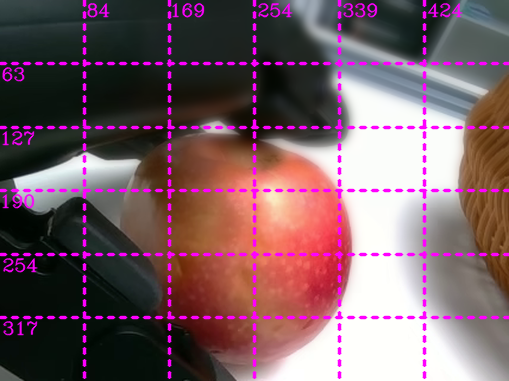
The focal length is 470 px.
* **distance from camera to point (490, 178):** 186 mm
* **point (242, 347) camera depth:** 117 mm
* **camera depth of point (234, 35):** 88 mm
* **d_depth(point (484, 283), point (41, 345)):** 133 mm
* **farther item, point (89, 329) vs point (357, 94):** point (357, 94)
